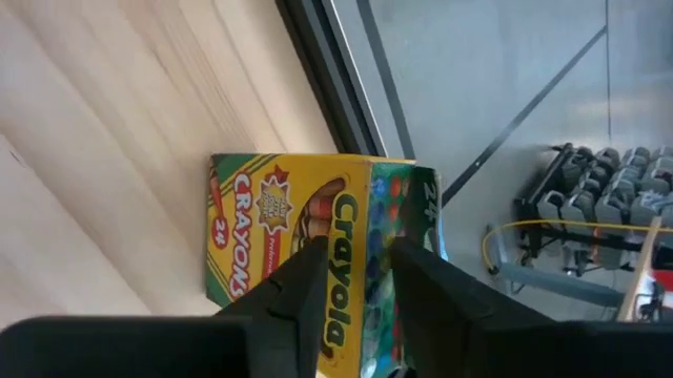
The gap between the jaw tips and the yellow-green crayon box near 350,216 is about 1.6 cm.
